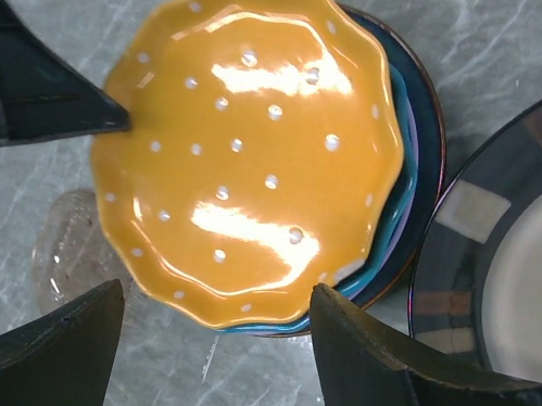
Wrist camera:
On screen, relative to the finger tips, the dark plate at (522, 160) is higher.
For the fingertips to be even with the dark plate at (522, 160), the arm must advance 7.3 centimeters.
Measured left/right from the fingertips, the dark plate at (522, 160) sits 14.0 centimeters right.
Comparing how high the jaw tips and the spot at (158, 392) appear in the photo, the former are higher.
